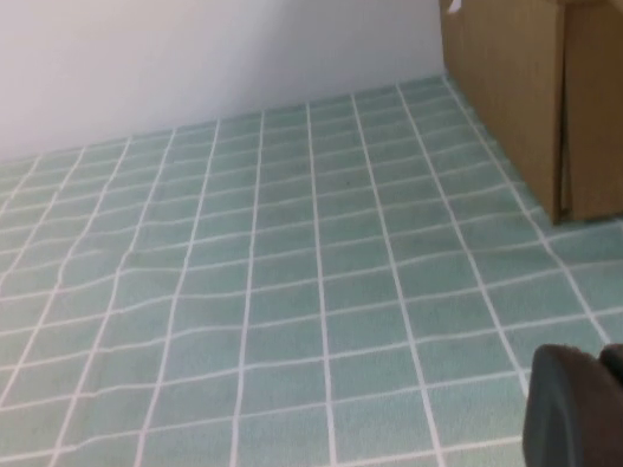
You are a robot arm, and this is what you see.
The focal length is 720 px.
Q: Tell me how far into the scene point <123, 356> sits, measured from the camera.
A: 18 inches
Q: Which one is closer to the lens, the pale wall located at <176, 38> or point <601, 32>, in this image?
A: point <601, 32>
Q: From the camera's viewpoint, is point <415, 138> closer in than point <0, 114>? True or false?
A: true
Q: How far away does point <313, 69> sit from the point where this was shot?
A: 31 inches
